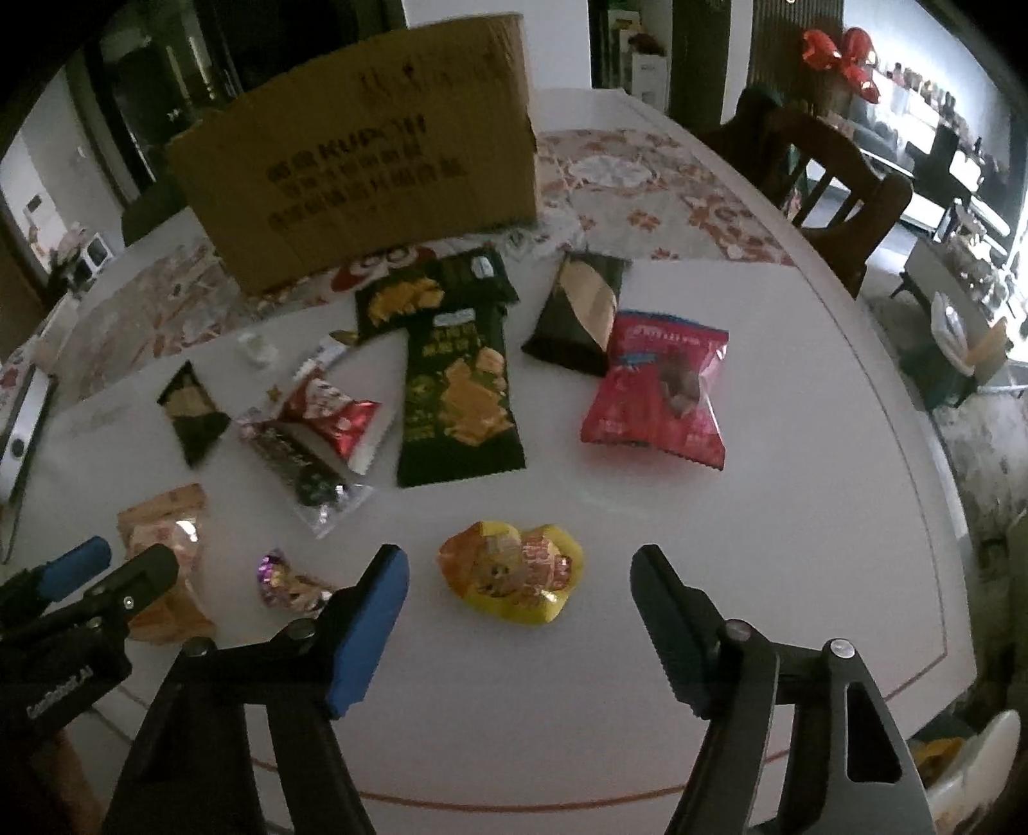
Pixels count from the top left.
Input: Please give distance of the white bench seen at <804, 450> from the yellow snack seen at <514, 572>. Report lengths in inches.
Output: About 5.4 inches.
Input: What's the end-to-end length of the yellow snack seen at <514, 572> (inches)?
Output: About 1.8 inches.
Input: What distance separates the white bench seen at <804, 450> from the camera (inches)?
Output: About 5.7 inches.
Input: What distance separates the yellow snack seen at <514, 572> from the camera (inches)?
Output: About 4.7 inches.
